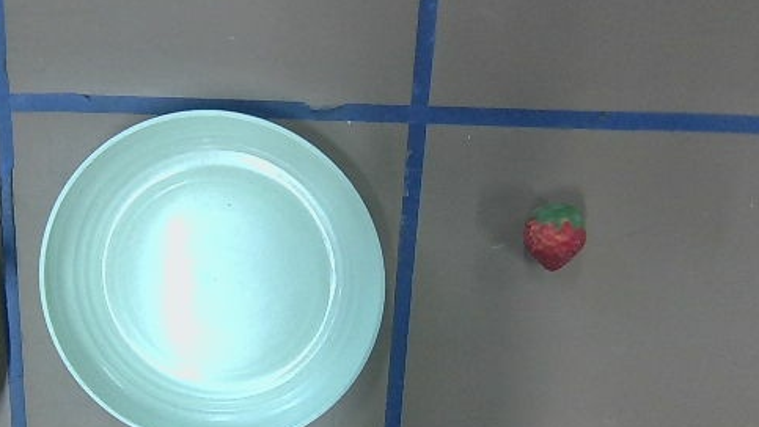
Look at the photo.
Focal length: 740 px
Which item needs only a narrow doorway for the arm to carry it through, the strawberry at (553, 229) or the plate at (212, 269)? The strawberry.
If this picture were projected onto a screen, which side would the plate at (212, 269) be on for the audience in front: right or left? Left.
